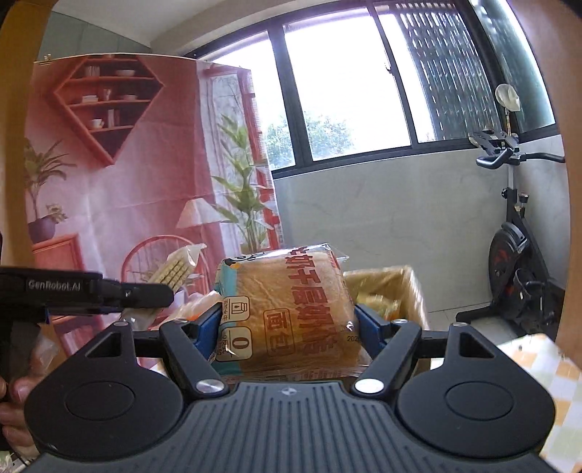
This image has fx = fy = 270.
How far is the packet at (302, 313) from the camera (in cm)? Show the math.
Real size ≈ 6.2 cm
Endpoints: (221, 323), (353, 308)
Size in pixels = sqrt((353 - 221)^2 + (323 - 308)^2) = 133 px
Distance = focal length * real size / size in pixels = 270 * 6.2 / 133 = 12.6 cm
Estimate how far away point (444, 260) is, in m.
1.45
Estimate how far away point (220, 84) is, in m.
1.24
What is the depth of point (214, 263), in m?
1.21
